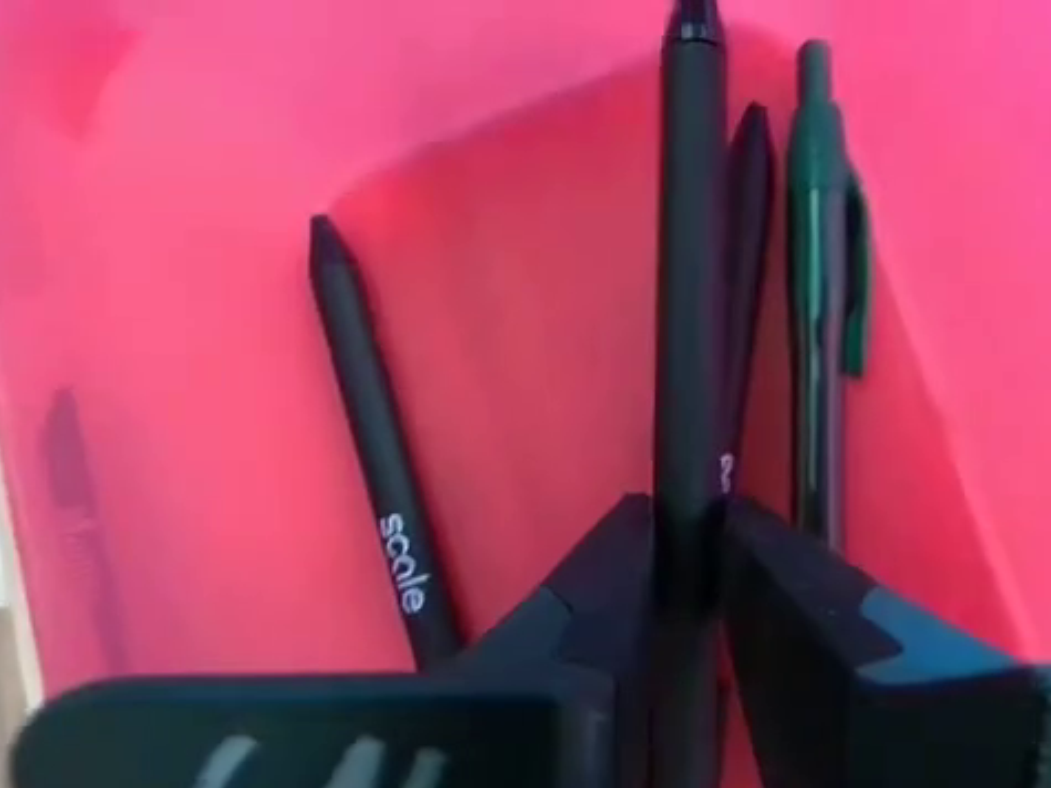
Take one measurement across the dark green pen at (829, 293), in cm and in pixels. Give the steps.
Physical size ≈ 1.3 cm
Edges: (792, 295), (867, 293)
Size in pixels = sqrt((867 - 792)^2 + (295 - 293)^2) = 75 px
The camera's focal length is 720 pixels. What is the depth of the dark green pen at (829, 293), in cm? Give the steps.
Depth = focal length * physical size / size in pixels = 720 * 1.3 / 75 = 12.5 cm
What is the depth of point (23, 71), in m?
0.094
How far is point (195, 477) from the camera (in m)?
0.107
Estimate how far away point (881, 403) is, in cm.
12.7
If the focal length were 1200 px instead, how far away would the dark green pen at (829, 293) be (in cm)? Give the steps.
Depth = focal length * physical size / size in pixels = 1200 * 1.3 / 75 = 20.8 cm
